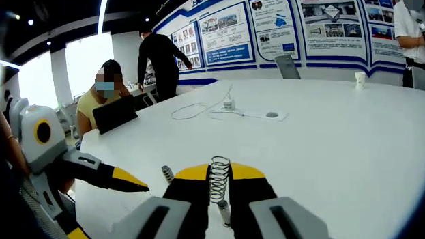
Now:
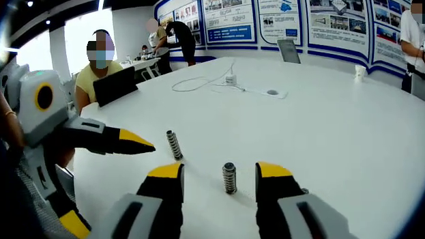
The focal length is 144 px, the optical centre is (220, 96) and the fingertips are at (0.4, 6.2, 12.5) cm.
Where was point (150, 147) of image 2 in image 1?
[143, 187]
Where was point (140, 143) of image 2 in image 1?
[134, 182]
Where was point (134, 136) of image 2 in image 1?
[127, 175]
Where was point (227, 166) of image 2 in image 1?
[221, 204]
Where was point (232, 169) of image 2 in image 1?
[225, 206]
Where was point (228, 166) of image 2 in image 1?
[222, 204]
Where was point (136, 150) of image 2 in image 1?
[130, 188]
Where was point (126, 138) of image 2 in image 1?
[119, 177]
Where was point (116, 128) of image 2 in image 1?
[110, 166]
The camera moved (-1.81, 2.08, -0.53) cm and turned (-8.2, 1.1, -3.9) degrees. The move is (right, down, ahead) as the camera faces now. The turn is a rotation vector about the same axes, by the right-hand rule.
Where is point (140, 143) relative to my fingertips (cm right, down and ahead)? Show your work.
In image 1: (134, 182)
Lens distortion: too large to triangulate
Depth by eye ~ 14.3 cm
Right of the camera ~ -9.3 cm
Down from the camera ~ 5.4 cm
From the fingertips = (right, down, depth) - fingertips = (-9.3, 5.4, 14.3) - (0.4, 6.2, 12.5) = (-9.7, -0.8, 1.8) cm
Would the fingertips close on that exact spot? no
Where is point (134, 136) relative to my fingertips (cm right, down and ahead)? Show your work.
In image 1: (127, 175)
Lens distortion: too large to triangulate
Depth by eye ~ 14.6 cm
Right of the camera ~ -10.4 cm
Down from the camera ~ 4.8 cm
From the fingertips = (right, down, depth) - fingertips = (-10.4, 4.8, 14.6) - (0.4, 6.2, 12.5) = (-10.8, -1.4, 2.1) cm
Would the fingertips close on that exact spot? no
